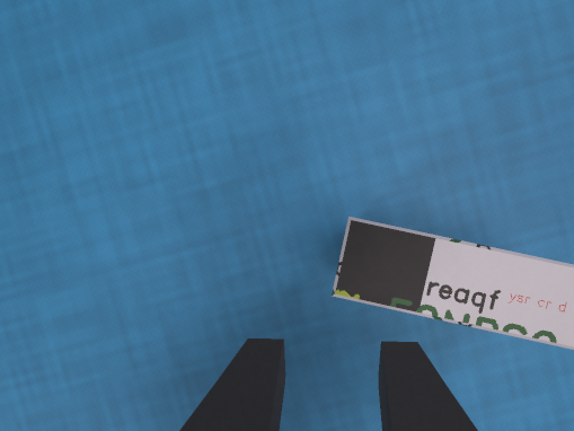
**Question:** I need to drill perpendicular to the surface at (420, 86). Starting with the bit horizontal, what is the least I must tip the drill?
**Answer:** Roughly 90°.

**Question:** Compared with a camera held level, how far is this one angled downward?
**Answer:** Roughly 82°.

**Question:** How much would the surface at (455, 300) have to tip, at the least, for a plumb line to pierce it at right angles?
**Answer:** Roughly 0°.

